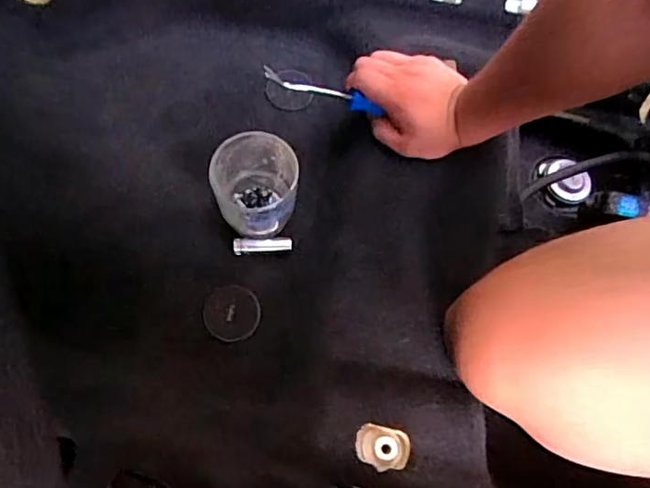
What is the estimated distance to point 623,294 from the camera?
0.428 meters

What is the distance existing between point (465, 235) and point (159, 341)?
0.346 m

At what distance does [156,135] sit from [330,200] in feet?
0.801

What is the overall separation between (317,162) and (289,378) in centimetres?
25.9

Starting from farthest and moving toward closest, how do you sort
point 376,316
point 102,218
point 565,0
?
point 102,218, point 376,316, point 565,0

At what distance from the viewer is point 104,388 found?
49.7 cm

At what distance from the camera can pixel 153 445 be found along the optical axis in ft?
1.519

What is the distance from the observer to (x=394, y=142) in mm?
603

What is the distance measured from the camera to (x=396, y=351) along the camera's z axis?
1.767 feet

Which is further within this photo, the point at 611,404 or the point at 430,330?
the point at 430,330

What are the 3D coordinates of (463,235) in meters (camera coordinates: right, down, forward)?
(0.146, -0.010, 0.608)

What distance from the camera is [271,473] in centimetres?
46.0

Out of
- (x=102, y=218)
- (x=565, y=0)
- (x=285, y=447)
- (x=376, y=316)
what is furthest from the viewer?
(x=102, y=218)

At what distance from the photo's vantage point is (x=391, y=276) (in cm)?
57.0

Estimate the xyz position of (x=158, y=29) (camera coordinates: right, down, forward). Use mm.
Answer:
(-217, -277, 674)

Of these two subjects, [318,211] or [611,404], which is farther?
[318,211]

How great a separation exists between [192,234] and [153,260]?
0.053 metres

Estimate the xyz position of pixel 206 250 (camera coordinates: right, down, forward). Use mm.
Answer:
(-137, 7, 606)

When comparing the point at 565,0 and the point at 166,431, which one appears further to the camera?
the point at 166,431

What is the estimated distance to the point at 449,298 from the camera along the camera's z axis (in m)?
0.566

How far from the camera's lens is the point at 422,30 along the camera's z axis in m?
0.676

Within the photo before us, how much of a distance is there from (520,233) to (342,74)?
11.80 inches

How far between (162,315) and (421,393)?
0.272 m
